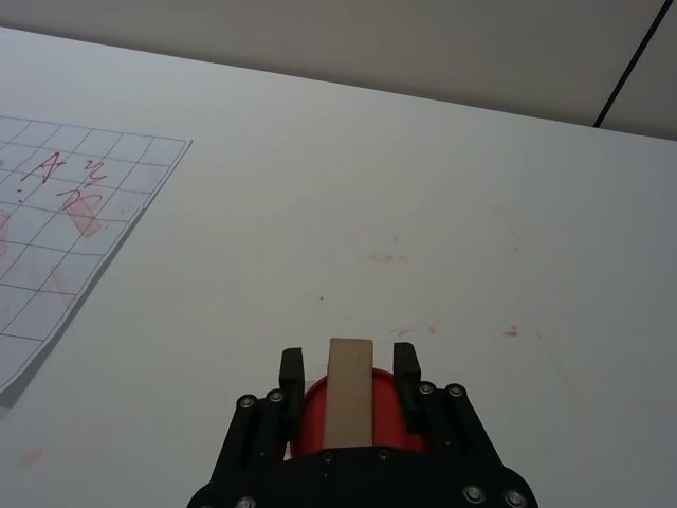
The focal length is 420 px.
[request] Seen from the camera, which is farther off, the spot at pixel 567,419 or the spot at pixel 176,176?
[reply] spot at pixel 176,176
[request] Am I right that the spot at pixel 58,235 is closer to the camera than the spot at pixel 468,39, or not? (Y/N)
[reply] Y
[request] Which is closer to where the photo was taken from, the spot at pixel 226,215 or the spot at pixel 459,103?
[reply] spot at pixel 226,215
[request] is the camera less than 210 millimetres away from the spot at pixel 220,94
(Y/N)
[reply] N
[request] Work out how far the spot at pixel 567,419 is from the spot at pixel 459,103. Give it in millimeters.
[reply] 287
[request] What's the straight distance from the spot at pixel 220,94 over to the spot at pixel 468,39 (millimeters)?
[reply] 217
